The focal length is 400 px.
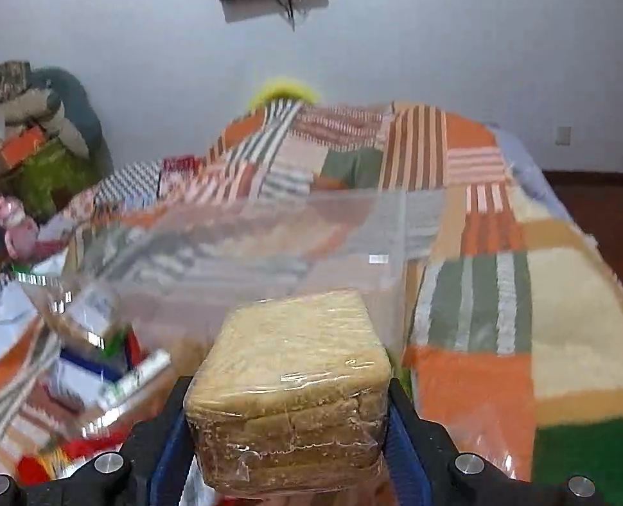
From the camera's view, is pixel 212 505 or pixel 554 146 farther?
pixel 554 146

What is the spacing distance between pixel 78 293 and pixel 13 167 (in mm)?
1502

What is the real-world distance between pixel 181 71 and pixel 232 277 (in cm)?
145.5

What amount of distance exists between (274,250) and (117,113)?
162.1cm

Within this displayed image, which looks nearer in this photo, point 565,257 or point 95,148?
point 565,257

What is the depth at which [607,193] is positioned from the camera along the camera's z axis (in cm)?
156.9

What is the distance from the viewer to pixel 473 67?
56.52 inches

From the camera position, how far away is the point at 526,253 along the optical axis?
13.52 inches

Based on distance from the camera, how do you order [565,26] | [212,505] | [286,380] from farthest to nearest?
[565,26] > [212,505] > [286,380]

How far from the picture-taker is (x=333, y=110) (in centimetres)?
83.8

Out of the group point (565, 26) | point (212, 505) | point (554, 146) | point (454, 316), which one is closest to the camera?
point (212, 505)

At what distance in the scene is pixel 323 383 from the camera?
9.4 cm

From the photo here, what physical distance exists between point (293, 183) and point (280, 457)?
591mm

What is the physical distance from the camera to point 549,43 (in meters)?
1.310

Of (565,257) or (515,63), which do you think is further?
(515,63)

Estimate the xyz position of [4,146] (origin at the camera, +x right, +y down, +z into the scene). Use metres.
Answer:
(-1.230, -0.473, 1.220)

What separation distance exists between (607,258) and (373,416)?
1564mm

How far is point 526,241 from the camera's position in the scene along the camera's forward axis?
1.186ft

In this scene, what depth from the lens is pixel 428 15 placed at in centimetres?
133.3

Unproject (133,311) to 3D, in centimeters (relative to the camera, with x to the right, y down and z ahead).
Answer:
(-15.4, 4.9, 31.8)

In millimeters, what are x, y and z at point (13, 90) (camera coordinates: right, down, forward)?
(-1404, -838, 1402)

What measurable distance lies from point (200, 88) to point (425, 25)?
97.4 centimetres

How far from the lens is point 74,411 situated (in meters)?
0.264
